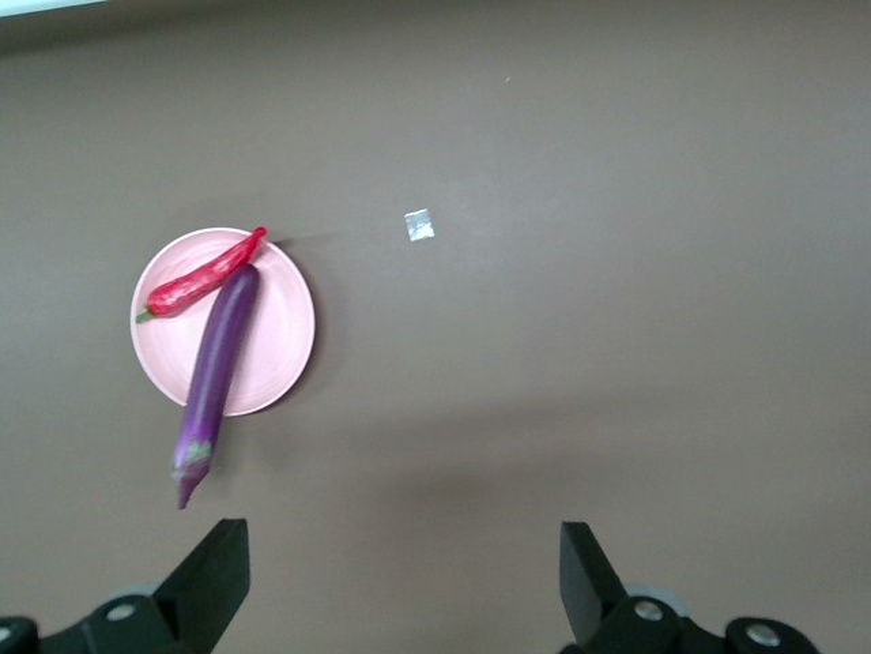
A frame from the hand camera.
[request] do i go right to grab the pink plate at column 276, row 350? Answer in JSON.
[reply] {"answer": false}
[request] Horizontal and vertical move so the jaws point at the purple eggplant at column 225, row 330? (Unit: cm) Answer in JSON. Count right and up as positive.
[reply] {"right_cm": -20.6, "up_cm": 3.3}
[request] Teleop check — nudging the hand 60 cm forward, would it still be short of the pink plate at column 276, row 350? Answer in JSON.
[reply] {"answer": false}
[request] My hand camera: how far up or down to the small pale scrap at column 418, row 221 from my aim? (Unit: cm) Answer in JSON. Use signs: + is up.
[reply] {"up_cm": 14.5}
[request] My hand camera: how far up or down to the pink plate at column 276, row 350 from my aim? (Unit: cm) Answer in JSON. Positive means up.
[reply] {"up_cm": 0.8}
